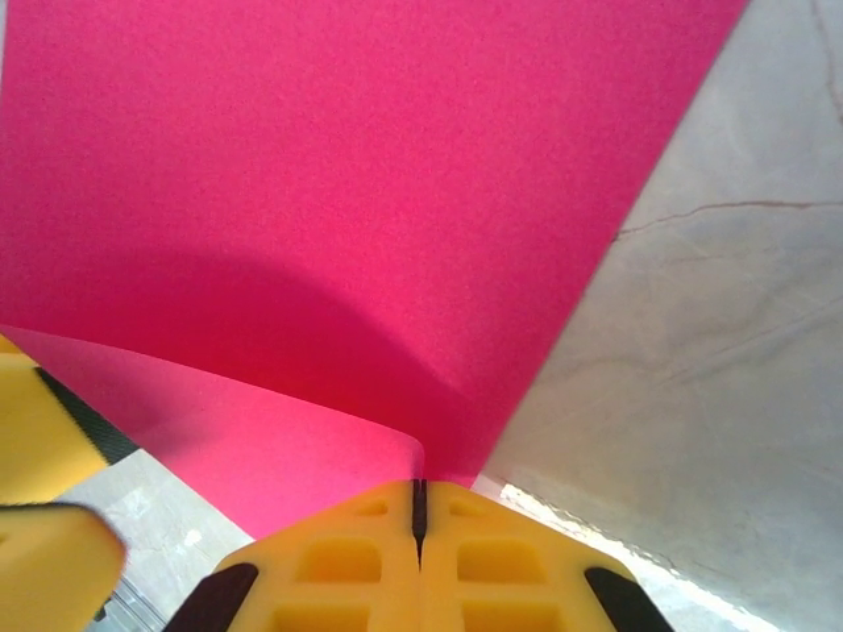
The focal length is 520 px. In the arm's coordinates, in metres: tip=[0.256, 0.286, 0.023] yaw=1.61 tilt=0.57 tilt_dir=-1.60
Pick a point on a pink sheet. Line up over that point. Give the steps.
Pink sheet: pixel (349, 207)
Spot straight below the gripper: (457, 472)
Offset right in the picture ≈ -0.019 m
Offset up in the picture ≈ 0.052 m
Picture right, in the arm's axes = (cos(yaw), sin(yaw)) = (cos(1.61), sin(1.61)) = (-0.039, 0.999)
Picture up, in the arm's axes = (-sin(yaw), cos(yaw)) = (-0.999, -0.039)
Move = offset right × picture right + offset up × picture up = -0.019 × (-0.039, 0.999) + 0.052 × (-0.999, -0.039) = (-0.051, -0.021) m
Target = tip + move = (0.256, 0.286) + (-0.051, -0.021) = (0.205, 0.265) m
Length of the move = √((-0.051)² + (-0.021)²) = 0.055 m
Lined up before the move (within 0.02 m)? 0.055 ≥ 0.02, so no
